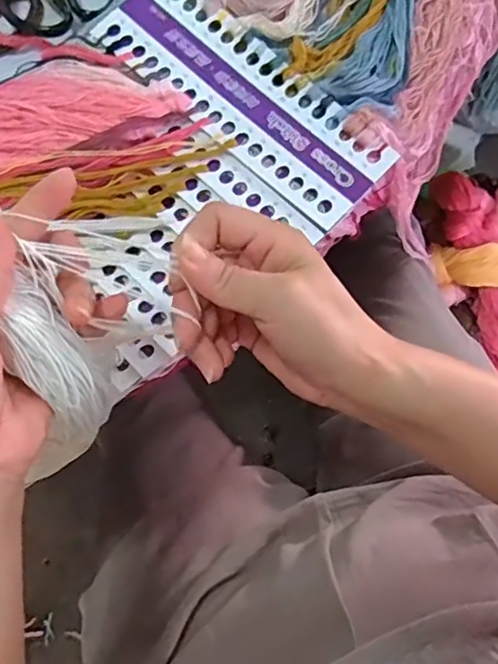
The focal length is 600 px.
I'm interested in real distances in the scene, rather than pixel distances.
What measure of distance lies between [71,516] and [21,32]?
2.586 ft

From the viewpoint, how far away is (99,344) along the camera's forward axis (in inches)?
12.23

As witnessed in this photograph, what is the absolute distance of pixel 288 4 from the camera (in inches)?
17.86

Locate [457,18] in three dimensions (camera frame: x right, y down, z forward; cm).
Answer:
(17.5, -26.4, 49.4)

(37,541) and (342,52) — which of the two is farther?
(37,541)

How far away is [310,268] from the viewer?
0.952ft

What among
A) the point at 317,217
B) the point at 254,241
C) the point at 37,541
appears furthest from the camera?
the point at 37,541

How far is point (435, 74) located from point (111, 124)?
0.867ft

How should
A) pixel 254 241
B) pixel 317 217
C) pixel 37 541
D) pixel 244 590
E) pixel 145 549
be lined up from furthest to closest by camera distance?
1. pixel 37 541
2. pixel 145 549
3. pixel 244 590
4. pixel 317 217
5. pixel 254 241

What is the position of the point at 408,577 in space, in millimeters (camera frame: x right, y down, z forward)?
(107, 164, 415)

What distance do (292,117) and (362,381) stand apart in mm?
239

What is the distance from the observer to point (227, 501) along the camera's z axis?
55.3 cm

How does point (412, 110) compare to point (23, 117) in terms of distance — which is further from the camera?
point (412, 110)

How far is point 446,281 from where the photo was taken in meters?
0.898

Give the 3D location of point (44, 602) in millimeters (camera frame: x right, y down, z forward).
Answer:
(-331, 436, 993)

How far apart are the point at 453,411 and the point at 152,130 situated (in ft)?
0.935

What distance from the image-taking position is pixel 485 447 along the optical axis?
31.5 cm

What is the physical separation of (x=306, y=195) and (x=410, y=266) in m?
0.342

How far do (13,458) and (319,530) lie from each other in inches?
11.85

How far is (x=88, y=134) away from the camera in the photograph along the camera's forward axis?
422 mm

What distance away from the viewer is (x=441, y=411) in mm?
301

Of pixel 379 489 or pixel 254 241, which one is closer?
pixel 254 241

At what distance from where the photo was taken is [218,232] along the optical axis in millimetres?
295
